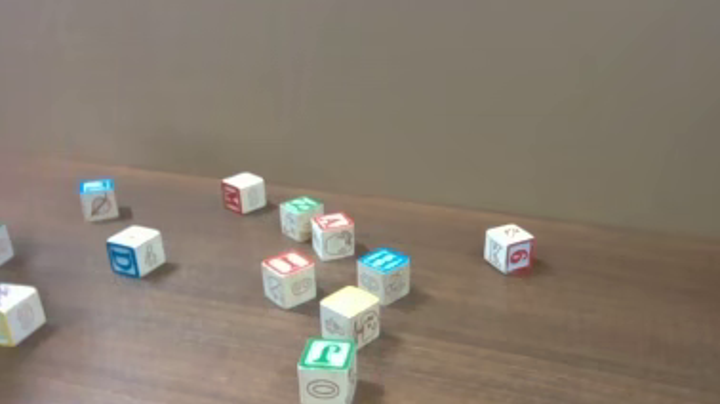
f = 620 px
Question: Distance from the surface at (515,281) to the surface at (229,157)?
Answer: 14.5 inches

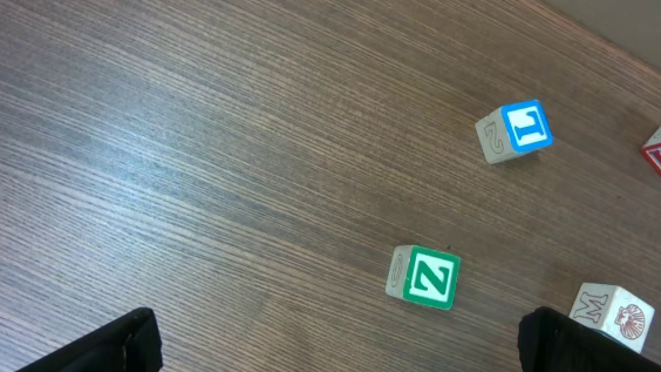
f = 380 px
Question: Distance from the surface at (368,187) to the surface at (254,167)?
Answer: 2.8 inches

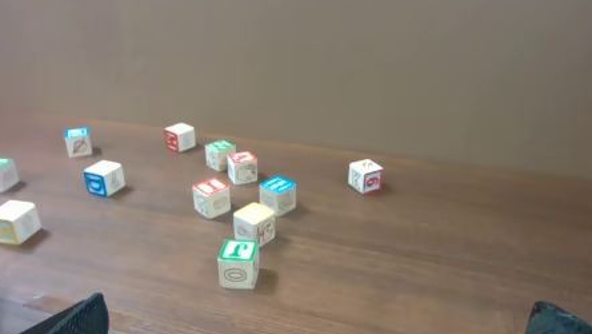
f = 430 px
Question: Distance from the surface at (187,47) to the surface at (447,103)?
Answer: 15.0 inches

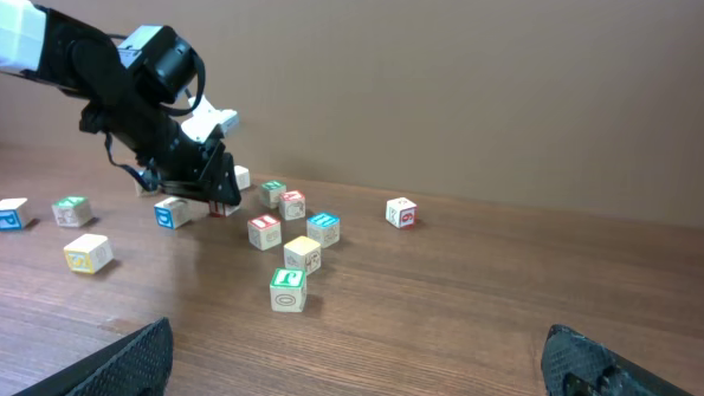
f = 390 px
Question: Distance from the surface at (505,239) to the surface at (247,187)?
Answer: 15.8 inches

